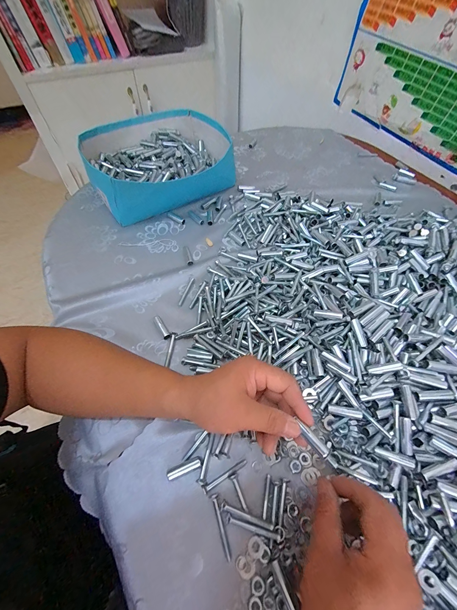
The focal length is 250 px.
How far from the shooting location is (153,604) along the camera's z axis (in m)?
0.23

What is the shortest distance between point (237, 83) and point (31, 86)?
79.6cm

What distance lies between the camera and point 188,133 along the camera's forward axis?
62.1cm

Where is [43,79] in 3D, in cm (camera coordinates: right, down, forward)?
(-61.3, -75.0, 82.8)

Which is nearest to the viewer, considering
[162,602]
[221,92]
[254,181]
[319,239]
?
[162,602]

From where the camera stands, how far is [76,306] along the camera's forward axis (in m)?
0.39

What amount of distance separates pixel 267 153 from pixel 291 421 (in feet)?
2.20

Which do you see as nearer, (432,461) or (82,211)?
(432,461)

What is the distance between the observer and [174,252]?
0.47 meters

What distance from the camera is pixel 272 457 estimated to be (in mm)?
295

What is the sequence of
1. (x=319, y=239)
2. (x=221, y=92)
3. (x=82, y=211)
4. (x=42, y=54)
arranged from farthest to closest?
(x=221, y=92), (x=42, y=54), (x=82, y=211), (x=319, y=239)

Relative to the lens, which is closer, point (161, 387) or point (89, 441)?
point (161, 387)

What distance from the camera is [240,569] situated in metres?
0.24

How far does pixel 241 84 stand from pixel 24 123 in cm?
176.5

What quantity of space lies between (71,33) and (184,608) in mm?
1486

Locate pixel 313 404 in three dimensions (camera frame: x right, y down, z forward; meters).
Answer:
(0.110, 0.128, 0.321)

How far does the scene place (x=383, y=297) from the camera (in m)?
0.40

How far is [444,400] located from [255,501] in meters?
0.25

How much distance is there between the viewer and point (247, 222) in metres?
0.51

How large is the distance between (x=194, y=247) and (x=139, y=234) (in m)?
0.12

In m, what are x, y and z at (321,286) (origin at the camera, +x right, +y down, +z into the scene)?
(0.155, -0.031, 0.413)

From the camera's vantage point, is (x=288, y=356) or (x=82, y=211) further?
(x=82, y=211)

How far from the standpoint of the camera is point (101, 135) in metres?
0.54
